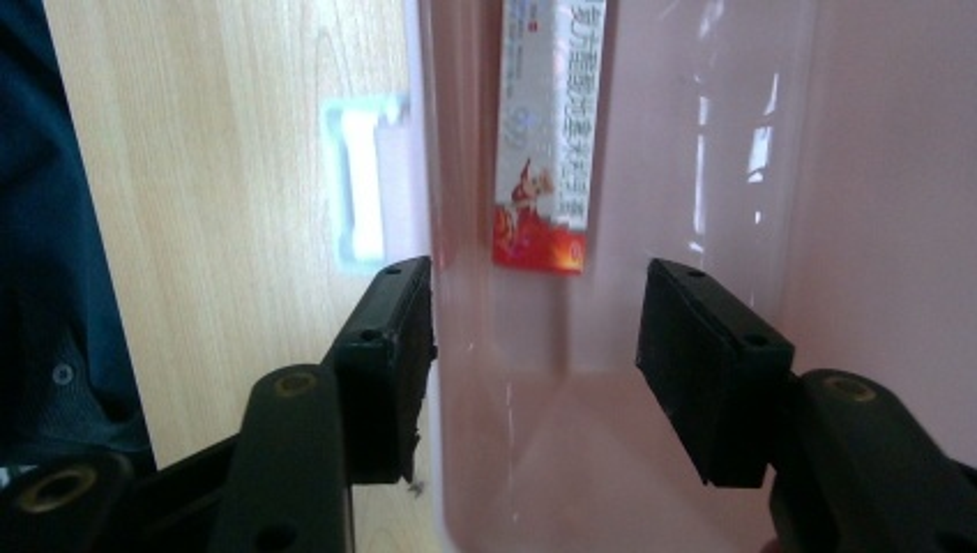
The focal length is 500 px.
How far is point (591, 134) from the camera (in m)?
0.207
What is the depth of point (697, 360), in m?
0.080
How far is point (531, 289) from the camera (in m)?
0.245
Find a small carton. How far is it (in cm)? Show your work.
Location: (542, 139)
Edges: (499, 132), (593, 137)
Span in pixels = √((593 - 499)² + (137 - 132)²) = 94 px
Actual span ≈ 3.9 cm
Depth = focal length · actual span / span in pixels = 500 · 3.9 / 94 = 20.7 cm
